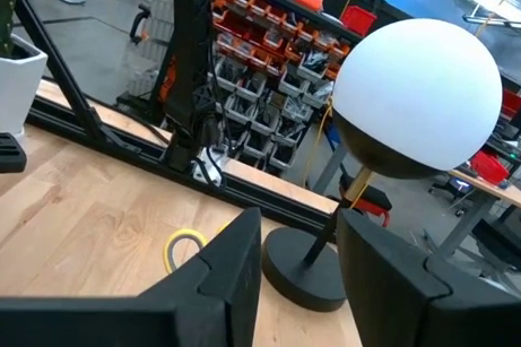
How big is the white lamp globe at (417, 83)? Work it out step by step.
Physical size ≈ 18.2 cm
Edge pixels: (417, 19), (417, 176)
Size in pixels = 176 − 19 = 157 px
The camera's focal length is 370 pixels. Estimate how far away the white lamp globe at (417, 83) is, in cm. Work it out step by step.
Distance from the camera = focal length × physical size / size in pixels = 370 × 18.2 / 157 = 42.9 cm
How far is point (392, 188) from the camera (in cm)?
399.6
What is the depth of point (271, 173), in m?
2.363
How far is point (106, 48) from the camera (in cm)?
381.4
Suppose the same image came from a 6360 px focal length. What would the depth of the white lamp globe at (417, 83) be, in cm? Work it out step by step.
Distance from the camera = focal length × physical size / size in pixels = 6360 × 18.2 / 157 = 737.3 cm
